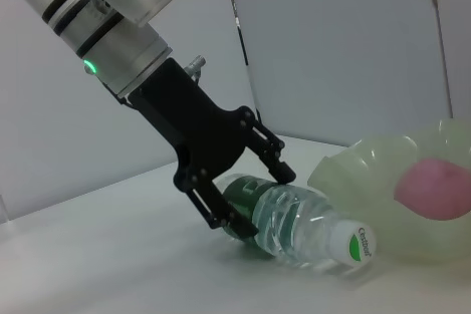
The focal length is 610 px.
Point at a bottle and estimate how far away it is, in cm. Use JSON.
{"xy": [305, 227], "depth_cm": 45.7}
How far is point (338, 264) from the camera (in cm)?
47.9
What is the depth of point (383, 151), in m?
0.57
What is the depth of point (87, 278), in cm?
56.5
